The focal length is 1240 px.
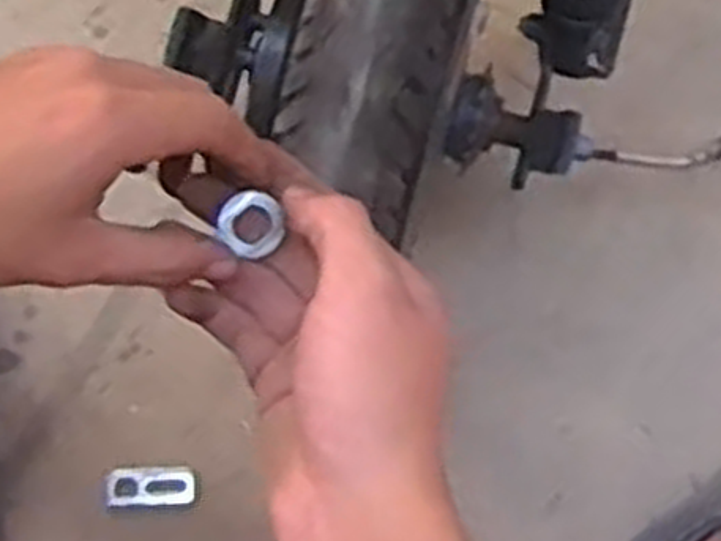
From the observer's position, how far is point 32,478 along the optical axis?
0.83 meters

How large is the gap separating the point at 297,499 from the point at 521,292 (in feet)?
1.68

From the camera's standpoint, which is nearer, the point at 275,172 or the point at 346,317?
the point at 346,317

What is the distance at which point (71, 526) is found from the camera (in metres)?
0.83

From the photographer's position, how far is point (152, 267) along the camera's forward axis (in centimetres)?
40.7

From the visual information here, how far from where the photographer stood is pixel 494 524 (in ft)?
2.77

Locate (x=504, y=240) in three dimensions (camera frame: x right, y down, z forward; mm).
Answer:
(103, -22, 884)

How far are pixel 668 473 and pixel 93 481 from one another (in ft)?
1.29

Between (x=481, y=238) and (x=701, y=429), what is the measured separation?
20.4cm

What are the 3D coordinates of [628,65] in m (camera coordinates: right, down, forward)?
(0.207, -0.158, 0.946)

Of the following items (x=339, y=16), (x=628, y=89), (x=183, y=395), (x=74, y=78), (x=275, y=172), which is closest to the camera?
(x=74, y=78)

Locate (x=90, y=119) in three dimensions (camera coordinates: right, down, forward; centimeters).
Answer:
(-8.2, -4.6, 37.3)

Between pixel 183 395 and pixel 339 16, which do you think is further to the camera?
pixel 183 395

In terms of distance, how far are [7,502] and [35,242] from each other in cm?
49.5

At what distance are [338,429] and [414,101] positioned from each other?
204 mm

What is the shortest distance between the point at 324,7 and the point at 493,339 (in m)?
0.39

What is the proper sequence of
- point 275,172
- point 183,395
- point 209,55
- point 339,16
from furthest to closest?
point 183,395 > point 209,55 > point 339,16 > point 275,172

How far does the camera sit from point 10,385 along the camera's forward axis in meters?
0.85

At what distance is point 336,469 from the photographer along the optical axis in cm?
37.7

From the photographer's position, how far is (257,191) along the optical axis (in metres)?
0.44

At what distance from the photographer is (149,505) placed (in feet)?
2.74

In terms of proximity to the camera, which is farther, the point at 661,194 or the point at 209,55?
the point at 661,194

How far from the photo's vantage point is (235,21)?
0.69 m
